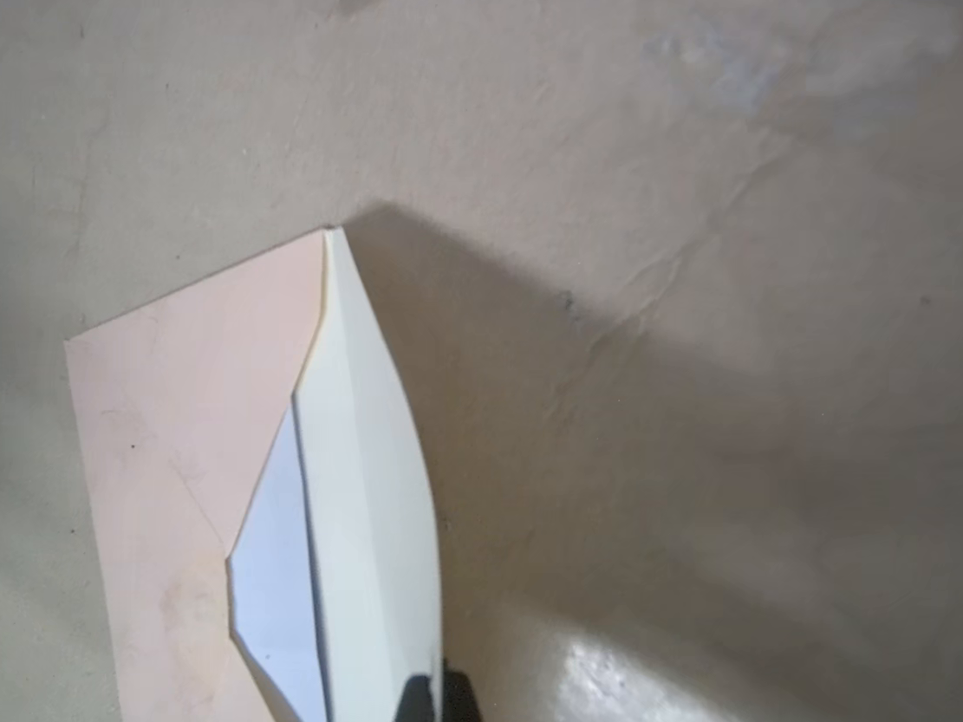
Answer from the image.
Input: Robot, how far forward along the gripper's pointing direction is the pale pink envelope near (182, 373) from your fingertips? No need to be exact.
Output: 9cm
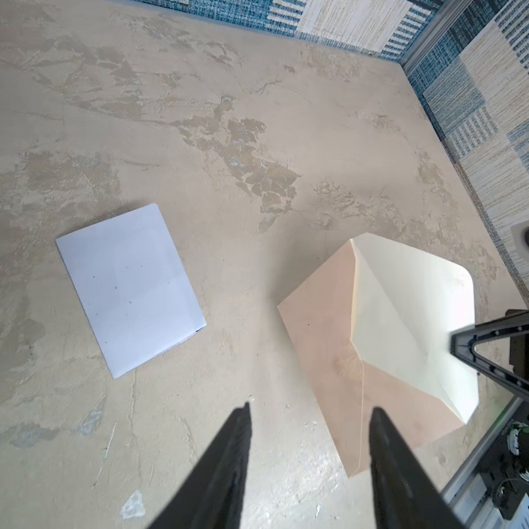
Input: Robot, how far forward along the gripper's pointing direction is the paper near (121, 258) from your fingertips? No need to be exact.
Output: 19cm
